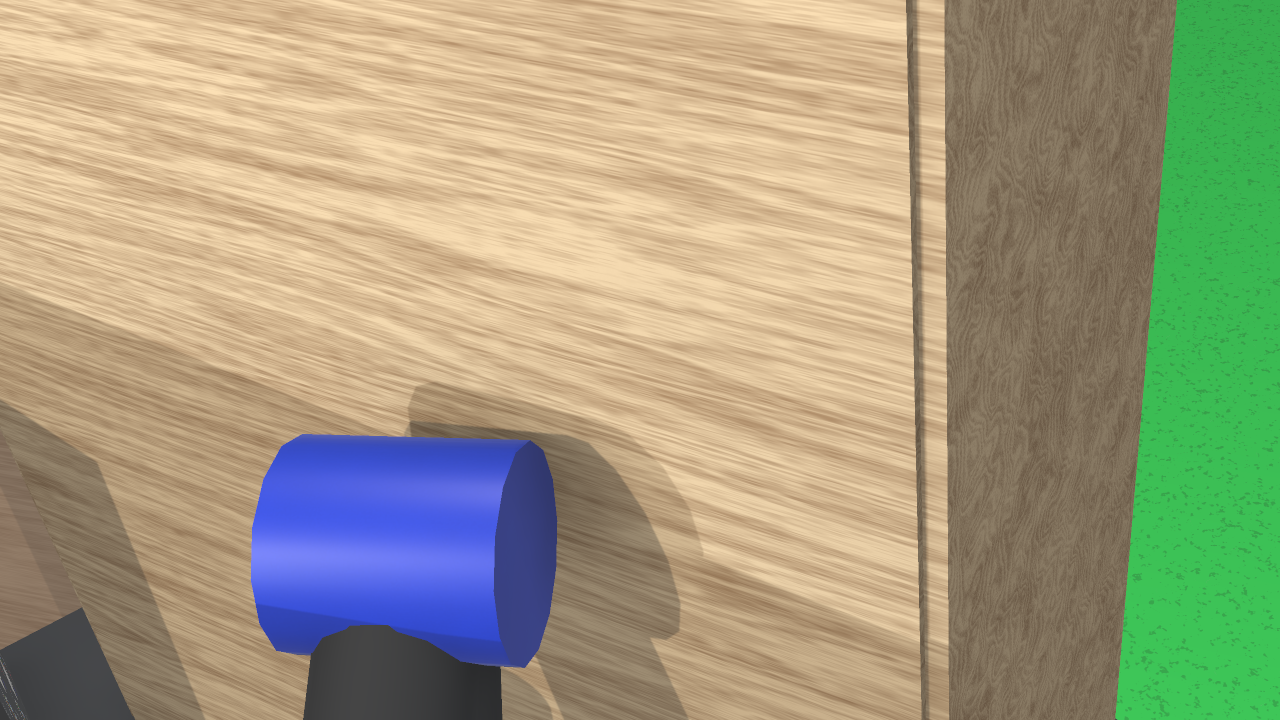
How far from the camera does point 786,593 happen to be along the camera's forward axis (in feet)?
1.73

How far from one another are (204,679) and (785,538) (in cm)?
41.4

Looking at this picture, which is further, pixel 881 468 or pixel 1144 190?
pixel 1144 190

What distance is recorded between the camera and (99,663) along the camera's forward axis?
938 millimetres

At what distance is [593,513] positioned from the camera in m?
0.56

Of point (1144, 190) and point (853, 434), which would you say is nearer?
point (853, 434)

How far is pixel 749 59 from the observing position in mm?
410

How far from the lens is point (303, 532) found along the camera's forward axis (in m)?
0.51

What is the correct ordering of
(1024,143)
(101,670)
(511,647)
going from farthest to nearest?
(101,670) → (511,647) → (1024,143)

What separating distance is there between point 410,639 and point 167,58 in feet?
0.68

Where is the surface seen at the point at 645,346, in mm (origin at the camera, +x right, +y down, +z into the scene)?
(2, -4, 494)

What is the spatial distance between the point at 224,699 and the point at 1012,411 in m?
0.47

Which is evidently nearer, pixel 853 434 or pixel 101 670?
pixel 853 434

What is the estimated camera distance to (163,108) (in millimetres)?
554

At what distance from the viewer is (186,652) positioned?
0.81m

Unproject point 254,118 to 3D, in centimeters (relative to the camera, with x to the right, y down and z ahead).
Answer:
(-12.6, -7.9, 53.1)

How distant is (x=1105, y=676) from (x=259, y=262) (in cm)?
42.2

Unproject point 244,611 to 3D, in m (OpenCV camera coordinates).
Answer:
(-0.181, 0.115, 0.745)

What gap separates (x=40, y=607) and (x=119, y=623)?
827 mm

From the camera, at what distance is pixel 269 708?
792 millimetres

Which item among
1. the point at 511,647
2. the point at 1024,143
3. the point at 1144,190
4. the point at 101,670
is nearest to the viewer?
the point at 1024,143

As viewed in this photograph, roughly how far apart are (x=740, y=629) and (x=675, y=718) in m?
0.07

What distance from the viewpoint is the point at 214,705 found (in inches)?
32.49
